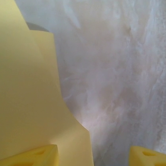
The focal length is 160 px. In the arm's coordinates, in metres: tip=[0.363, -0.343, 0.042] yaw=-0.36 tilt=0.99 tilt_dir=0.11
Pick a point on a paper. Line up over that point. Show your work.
Paper: pixel (11, 86)
Where the gripper would land: (69, 145)
Gap right in the image ≈ -0.037 m
Gap up in the image ≈ 0.039 m
Image right, in the arm's axes = (cos(yaw), sin(yaw)) = (cos(-0.36), sin(-0.36)) = (0.936, -0.352)
Image up, in the arm's axes = (-sin(yaw), cos(yaw)) = (0.352, 0.936)
Move = gap right * image right + gap up * image up = -0.037 * (0.936, -0.352) + 0.039 * (0.352, 0.936) = (-0.021, 0.050) m
Target = tip + move = (0.363, -0.343) + (-0.021, 0.050) = (0.342, -0.293) m
Length of the move = sqrt((-0.021)^2 + 0.050^2) = 0.054 m
Lined up before the move (within 0.02 m)? 0.054 >= 0.02, so no
